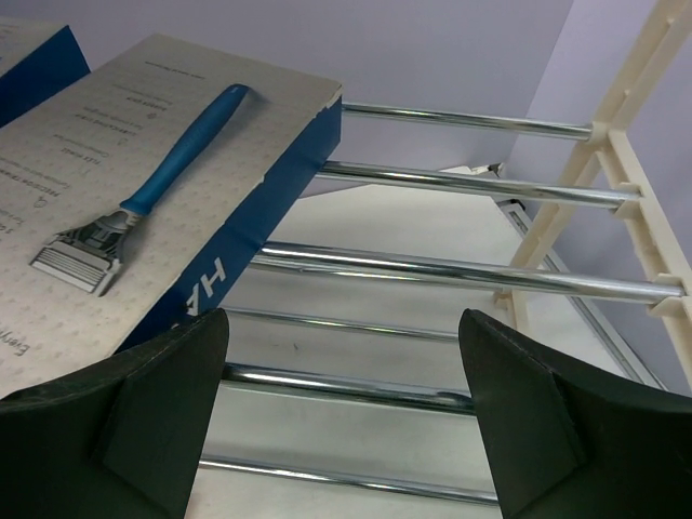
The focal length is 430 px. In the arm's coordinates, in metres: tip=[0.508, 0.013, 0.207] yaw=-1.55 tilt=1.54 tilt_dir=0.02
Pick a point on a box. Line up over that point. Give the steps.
Box: pixel (76, 156)
Spot straight below the gripper: (336, 458)
Error right in the image ≈ -0.105 m
Error up in the image ≈ 0.059 m
Image right, in the arm's axes = (cos(yaw), sin(yaw)) = (cos(-1.55), sin(-1.55)) = (0.021, -1.000)
Image up, in the arm's axes = (-sin(yaw), cos(yaw)) = (1.000, 0.021)
Move = error right * image right + error up * image up = -0.105 * (0.021, -1.000) + 0.059 * (1.000, 0.021) = (0.057, 0.106) m
Goal = tip + move = (0.508, 0.013) + (0.057, 0.106) = (0.565, 0.119) m
Distance to move = sqrt(0.057^2 + 0.106^2) = 0.120 m
Lined up to begin with (within 0.02 m)? 0.120 >= 0.02, so no
